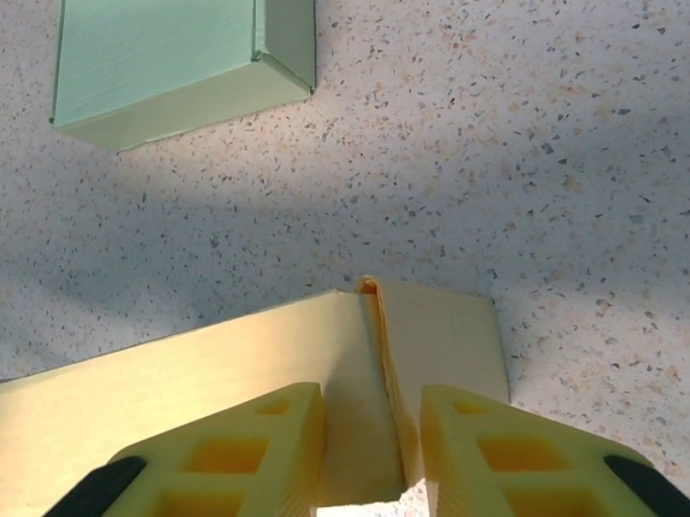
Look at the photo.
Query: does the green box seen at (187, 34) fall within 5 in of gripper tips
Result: No.
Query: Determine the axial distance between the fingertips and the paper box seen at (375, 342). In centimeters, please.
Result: 0.6 cm.
